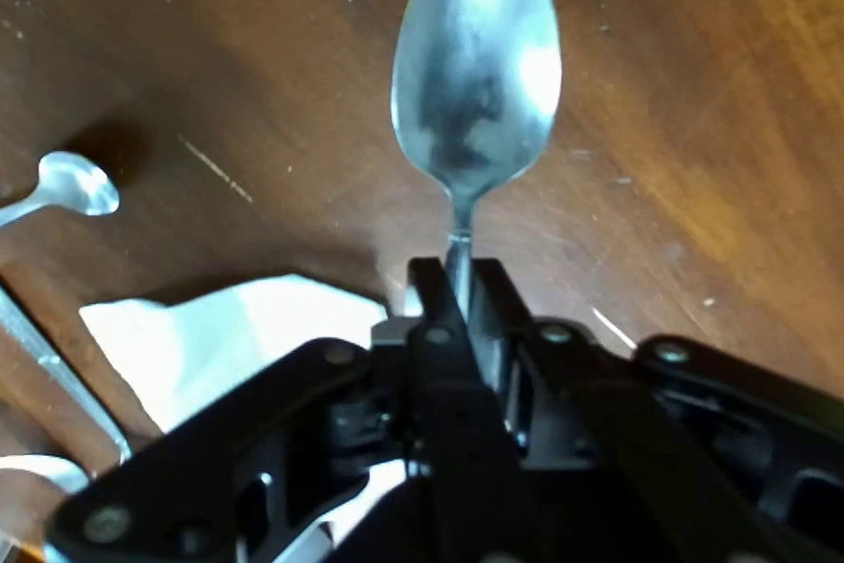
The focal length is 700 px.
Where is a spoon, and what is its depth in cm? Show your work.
Location: (477, 51)
Endpoints: (392, 104), (547, 139)
Size in the image = √((547 − 392)² + (139 − 104)²) = 159 px
Actual size ≈ 3.5 cm
Depth = focal length × actual size / size in the image = 700 × 3.5 / 159 = 15.4 cm
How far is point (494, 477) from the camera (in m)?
0.084
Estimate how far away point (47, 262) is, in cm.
31.6
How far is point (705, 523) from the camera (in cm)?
7.5
